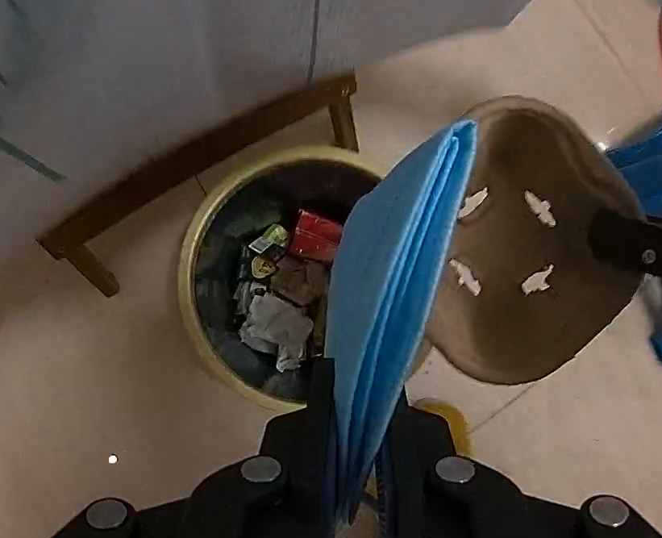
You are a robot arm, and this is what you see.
Question: depth of the point at (x=223, y=517)
Report lengths in centimeters.
Answer: 6.5

Question: How far into the scene is the point at (x=494, y=51), counting from the camera? Report lengths in centimeters.
Answer: 74.3

Question: is the camera less than 16cm away from the point at (x=355, y=461)
Answer: Yes.

